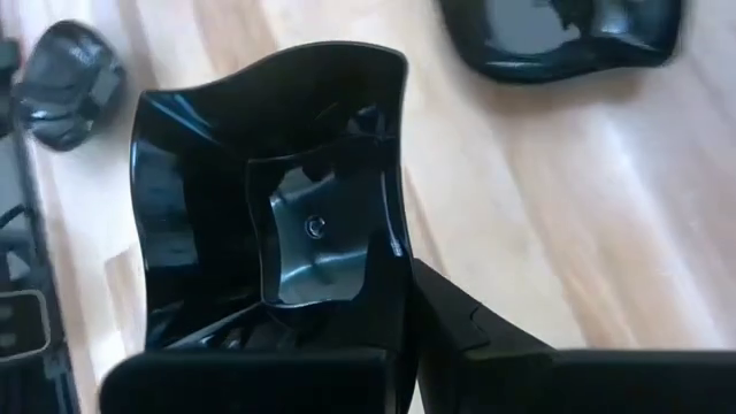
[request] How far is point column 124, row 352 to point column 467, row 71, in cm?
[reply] About 27.1 centimetres
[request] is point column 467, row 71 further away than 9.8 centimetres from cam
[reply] Yes
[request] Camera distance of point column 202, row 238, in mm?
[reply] About 120 millimetres
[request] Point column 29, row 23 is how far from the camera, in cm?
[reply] About 30.6 centimetres
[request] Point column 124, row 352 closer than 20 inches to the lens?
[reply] Yes
